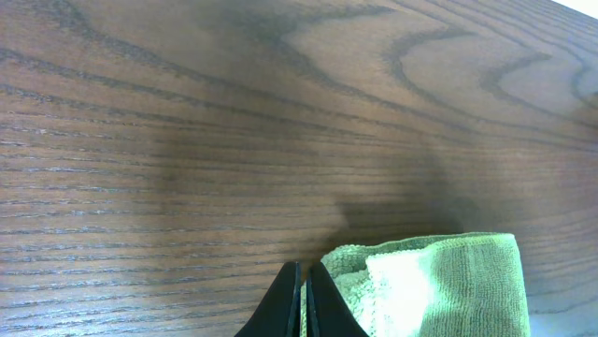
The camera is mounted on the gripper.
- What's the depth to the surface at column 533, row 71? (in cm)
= 28.4
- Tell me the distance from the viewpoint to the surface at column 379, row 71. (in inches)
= 8.1
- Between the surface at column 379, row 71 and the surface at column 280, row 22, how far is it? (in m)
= 0.074
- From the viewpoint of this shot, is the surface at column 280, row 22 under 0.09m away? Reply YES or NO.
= NO
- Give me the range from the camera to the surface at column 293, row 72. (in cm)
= 18.0
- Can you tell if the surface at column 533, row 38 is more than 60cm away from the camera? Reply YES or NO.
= NO
